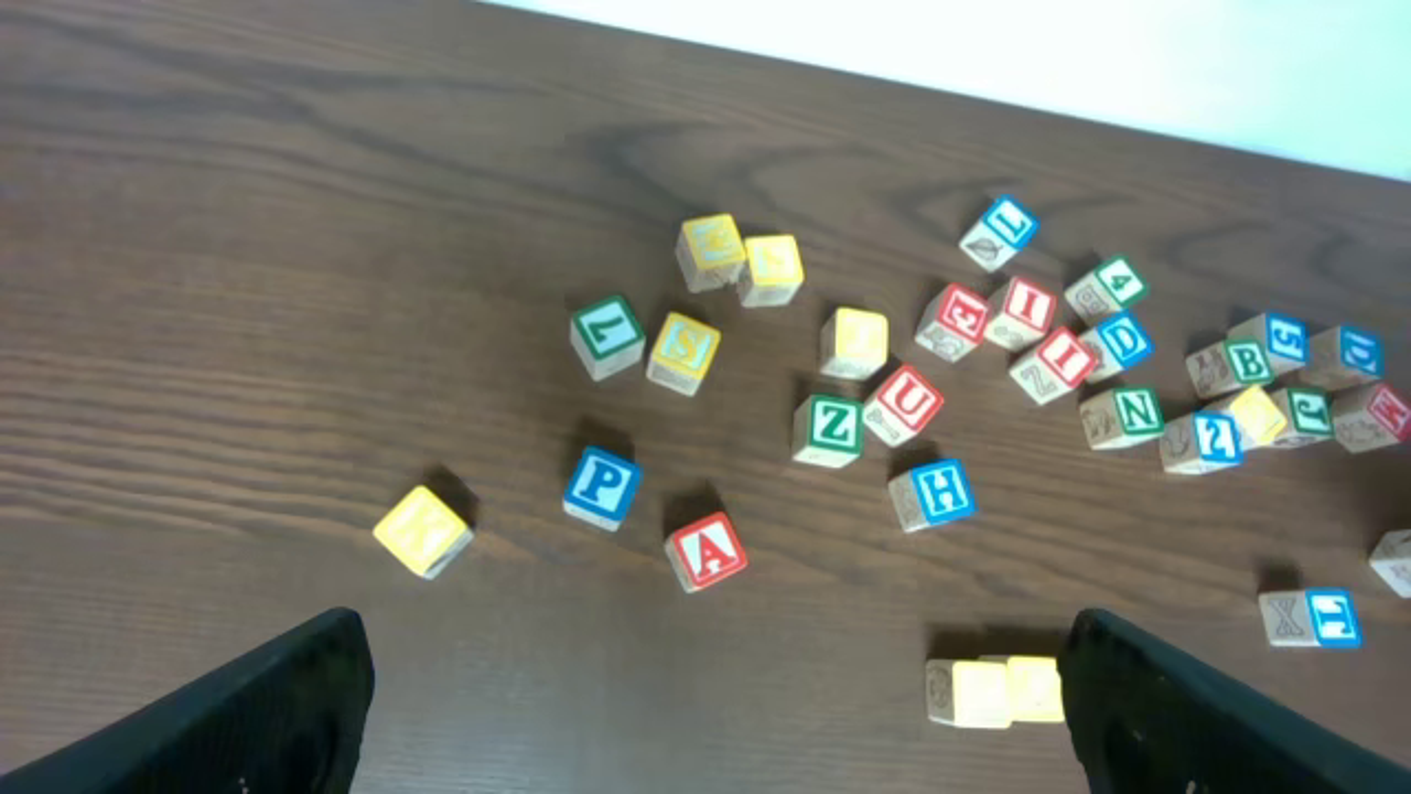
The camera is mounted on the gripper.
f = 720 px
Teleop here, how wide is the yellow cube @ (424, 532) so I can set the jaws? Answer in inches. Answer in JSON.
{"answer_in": 1.3}
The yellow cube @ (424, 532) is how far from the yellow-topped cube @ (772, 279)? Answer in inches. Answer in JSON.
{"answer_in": 8.8}
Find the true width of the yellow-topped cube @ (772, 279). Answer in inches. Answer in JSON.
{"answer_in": 1.4}
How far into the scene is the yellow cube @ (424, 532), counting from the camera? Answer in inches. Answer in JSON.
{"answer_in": 12.9}
